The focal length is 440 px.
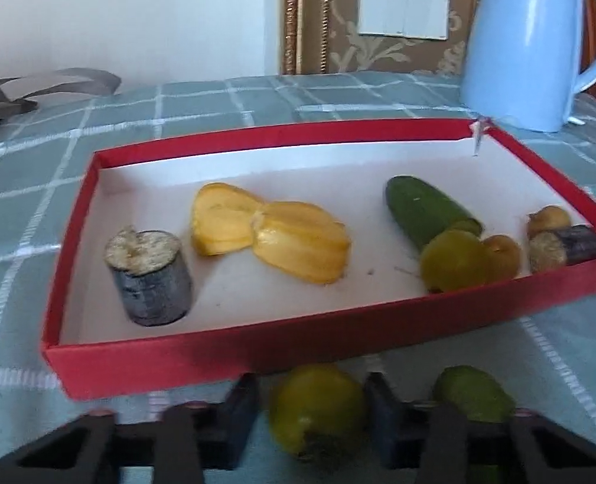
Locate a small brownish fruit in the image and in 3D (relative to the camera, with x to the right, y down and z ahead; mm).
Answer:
(502, 254), at (106, 5, 213)

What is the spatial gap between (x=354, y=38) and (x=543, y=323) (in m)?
0.613

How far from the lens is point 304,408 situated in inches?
4.83

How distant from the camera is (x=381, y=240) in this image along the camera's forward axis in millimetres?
255

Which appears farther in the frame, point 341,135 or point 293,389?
point 341,135

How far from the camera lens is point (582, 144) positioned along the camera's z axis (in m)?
0.461

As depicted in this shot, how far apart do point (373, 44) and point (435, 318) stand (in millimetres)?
637

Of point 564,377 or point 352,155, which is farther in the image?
point 352,155

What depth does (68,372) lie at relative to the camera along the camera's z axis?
146 mm

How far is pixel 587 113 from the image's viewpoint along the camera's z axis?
0.604m

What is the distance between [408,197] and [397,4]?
56.9 cm

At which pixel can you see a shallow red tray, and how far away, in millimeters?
(334, 337), 168 millimeters

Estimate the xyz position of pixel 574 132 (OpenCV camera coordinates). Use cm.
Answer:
(36.7, -15.6, 49.7)

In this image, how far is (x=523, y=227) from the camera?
276mm

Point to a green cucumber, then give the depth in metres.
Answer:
(426, 210), 0.238 metres

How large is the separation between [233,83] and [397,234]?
39.3cm

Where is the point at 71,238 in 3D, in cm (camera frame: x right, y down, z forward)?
(-11.5, -0.4, 20.4)

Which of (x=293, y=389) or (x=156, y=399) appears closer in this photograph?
(x=293, y=389)

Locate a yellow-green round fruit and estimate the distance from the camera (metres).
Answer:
[455, 260], 0.200 metres

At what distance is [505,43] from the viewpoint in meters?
0.455

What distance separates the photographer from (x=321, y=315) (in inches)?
6.23
